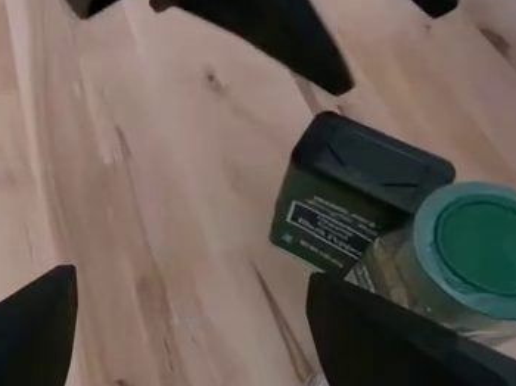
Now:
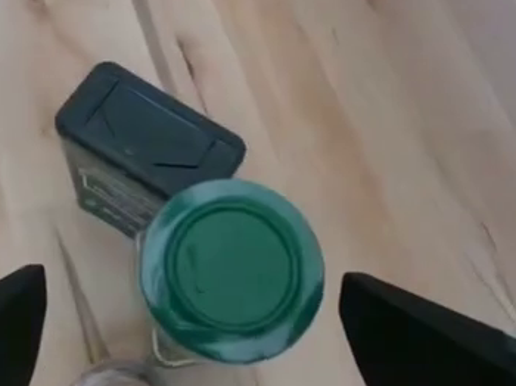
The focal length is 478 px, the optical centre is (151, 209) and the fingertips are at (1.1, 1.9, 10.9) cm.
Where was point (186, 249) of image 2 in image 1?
[449, 234]
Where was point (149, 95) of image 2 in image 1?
[367, 134]
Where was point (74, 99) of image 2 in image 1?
[305, 139]
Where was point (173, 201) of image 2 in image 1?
[428, 199]
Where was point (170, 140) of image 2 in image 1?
[391, 166]
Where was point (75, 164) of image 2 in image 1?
[290, 199]
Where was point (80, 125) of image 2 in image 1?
[314, 158]
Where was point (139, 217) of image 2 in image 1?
[342, 242]
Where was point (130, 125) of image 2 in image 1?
[355, 157]
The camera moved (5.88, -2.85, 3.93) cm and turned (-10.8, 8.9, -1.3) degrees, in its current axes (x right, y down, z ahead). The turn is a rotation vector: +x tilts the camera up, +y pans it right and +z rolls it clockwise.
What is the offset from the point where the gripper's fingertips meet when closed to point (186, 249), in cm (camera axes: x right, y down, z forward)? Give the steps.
In image 1: (449, 234)
Lens distortion: small
Without the rotation = (449, 234) rotated by (10.8, -8.9, 1.3) degrees = (356, 150)
Shift in x = 356 - 186 = 170 px
Pixels from centre = 356 - 151 = 205 px
Depth = (focal length * move right - pixels from centre * move ahead) / shift = (478 * 5.88 - 205 * 3.93) / 170 = (2810.64 - 805.65) / 170 = 2004.99 / 170 = 11.8 cm
Right of the camera = (x - centre x) * depth / focal length = (186 - 151) * 11.8 / 478 = 0.9 cm
Down from the camera = (y - centre y) * depth / focal length = (249 - 209) * 11.8 / 478 = 1.0 cm
From the fingertips = (right, down, depth) - fingertips = (0.9, 1.0, 11.8) - (1.1, 1.9, 10.9) = (-0.2, -0.9, 0.9) cm
If I closed now, would that point be between the fingertips? maybe
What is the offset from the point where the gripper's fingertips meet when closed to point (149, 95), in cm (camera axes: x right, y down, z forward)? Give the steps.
In image 1: (367, 134)
Lens distortion: small
Without the rotation = (367, 134) rotated by (10.8, -8.9, 1.3) degrees = (293, 49)
Shift in x = 293 - 149 = 144 px
Pixels from centre = 293 - 151 = 142 px
Depth = (focal length * move right - pixels from centre * move ahead) / shift = (478 * 5.88 - 142 * 3.93) / 144 = (2810.64 - 558.06) / 144 = 2252.58 / 144 = 15.6 cm
Right of the camera = (x - centre x) * depth / focal length = (149 - 151) * 15.6 / 478 = -0.1 cm
Down from the camera = (y - centre y) * depth / focal length = (95 - 209) * 15.6 / 478 = -3.7 cm
From the fingertips = (right, down, depth) - fingertips = (-0.1, -3.7, 15.6) - (1.1, 1.9, 10.9) = (-1.2, -5.6, 4.7) cm
If I closed now, would that point be between the fingertips? no
